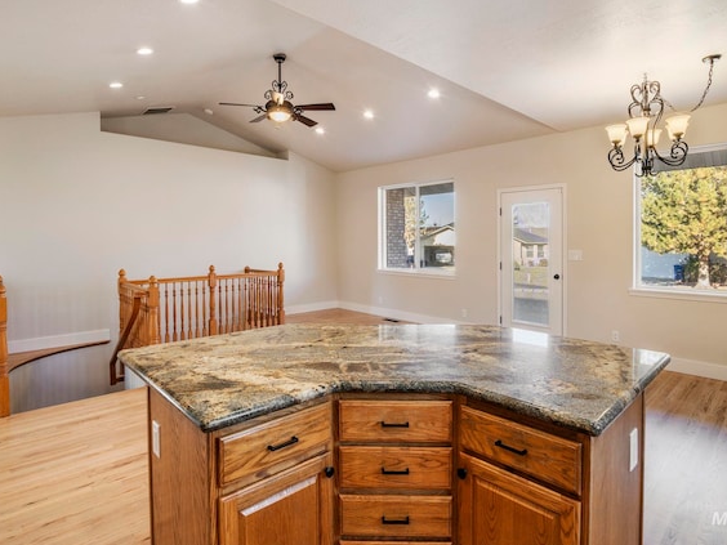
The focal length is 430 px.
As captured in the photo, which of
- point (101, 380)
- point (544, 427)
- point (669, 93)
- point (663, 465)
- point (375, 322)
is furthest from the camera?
point (375, 322)

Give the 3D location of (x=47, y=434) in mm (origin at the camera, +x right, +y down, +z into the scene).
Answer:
(-2376, 1220, 3276)

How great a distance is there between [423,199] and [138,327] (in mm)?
4847

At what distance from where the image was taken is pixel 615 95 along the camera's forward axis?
13.7ft

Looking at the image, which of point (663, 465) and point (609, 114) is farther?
point (609, 114)

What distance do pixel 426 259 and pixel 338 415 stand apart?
6.23 meters

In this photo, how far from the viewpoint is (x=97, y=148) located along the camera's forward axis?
20.2 feet

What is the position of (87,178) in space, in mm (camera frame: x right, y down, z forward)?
(-3860, -1314, 6087)

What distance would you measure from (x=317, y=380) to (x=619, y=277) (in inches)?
187

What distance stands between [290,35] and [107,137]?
11.3 ft

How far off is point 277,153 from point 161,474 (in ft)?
24.9

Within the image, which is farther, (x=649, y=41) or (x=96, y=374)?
(x=96, y=374)

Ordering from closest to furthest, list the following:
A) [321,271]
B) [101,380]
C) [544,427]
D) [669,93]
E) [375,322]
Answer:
[544,427]
[669,93]
[101,380]
[375,322]
[321,271]

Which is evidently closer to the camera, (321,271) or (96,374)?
(96,374)

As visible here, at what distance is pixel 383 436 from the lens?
5.00 ft

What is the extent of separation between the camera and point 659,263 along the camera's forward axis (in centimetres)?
484

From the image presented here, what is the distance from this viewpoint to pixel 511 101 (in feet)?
14.4

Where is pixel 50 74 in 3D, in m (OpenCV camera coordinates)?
(-3.09, -1.96, 4.31)

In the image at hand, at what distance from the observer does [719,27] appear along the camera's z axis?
2908mm

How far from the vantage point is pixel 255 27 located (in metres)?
4.22

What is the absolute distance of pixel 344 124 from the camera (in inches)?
260

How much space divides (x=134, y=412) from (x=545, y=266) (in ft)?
16.5

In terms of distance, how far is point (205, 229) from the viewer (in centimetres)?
725
